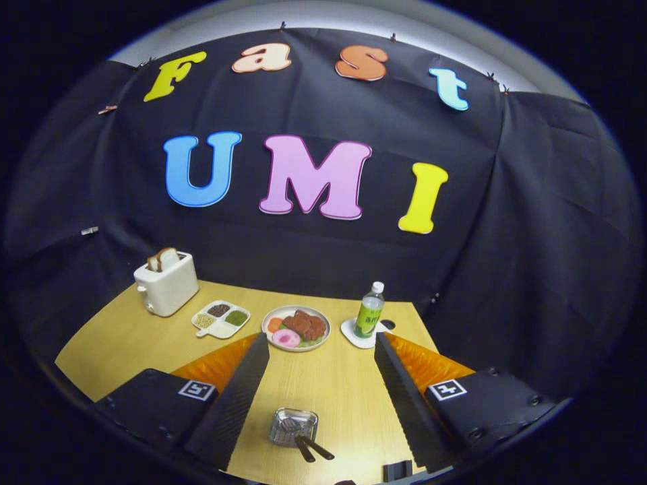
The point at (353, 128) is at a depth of 59.0 cm.
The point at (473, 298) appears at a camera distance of 75.5 cm.
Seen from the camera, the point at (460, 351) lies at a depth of 74.8 cm.
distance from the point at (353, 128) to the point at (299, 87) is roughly 24.3 cm
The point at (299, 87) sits 53.5 cm from the camera.
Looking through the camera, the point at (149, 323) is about 49.2 cm away.
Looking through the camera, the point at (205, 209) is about 66.9 cm away.
